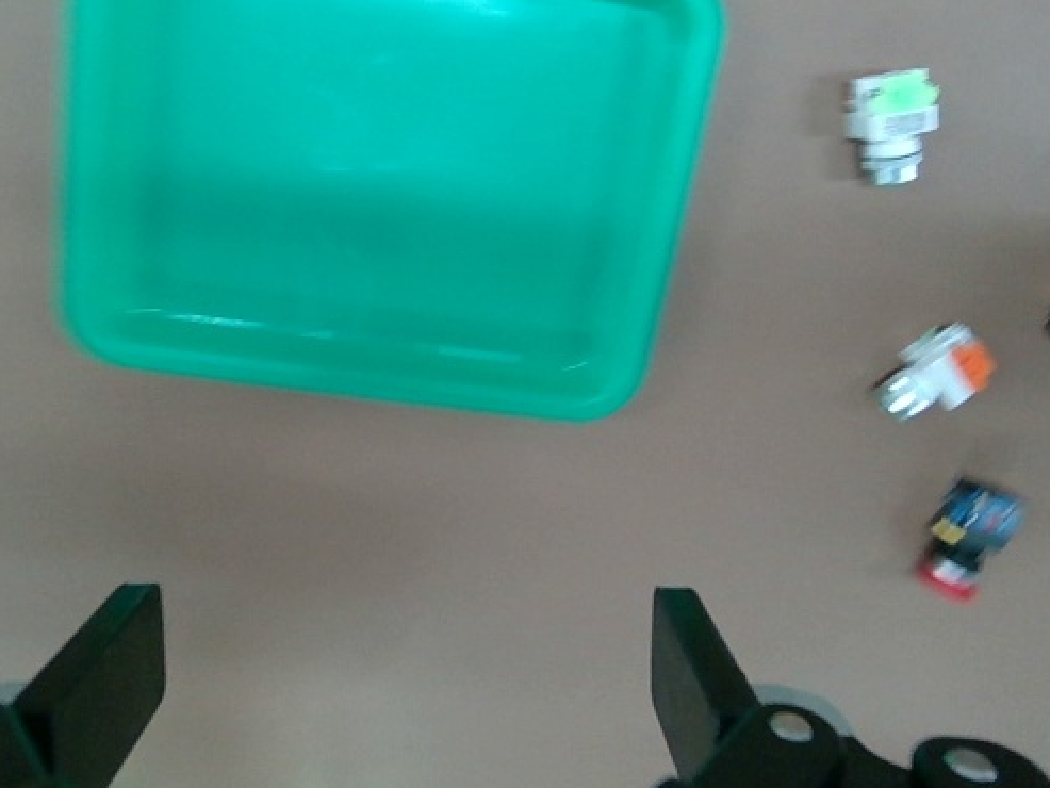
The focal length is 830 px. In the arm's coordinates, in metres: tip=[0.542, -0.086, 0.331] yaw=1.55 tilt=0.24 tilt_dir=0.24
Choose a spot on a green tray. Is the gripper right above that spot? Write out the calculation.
Green tray: pixel (382, 143)
Going straight down, the gripper lands at: (405, 219)
Gap right in the image ≈ -0.011 m
Gap up in the image ≈ 0.044 m
Image right, in the arm's axes = (cos(yaw), sin(yaw)) = (cos(1.55), sin(1.55)) = (0.021, 1.000)
Image up, in the arm's axes = (-sin(yaw), cos(yaw)) = (-1.000, 0.021)
Move = gap right × image right + gap up × image up = -0.011 × (0.021, 1.000) + 0.044 × (-1.000, 0.021) = (-0.044, -0.010) m
Goal = tip + move = (0.542, -0.086) + (-0.044, -0.010) = (0.498, -0.096) m
Distance to move = √((-0.044)² + (-0.010)²) = 0.045 m
Lined up (within 0.02 m)? 0.045 ≥ 0.02, so no
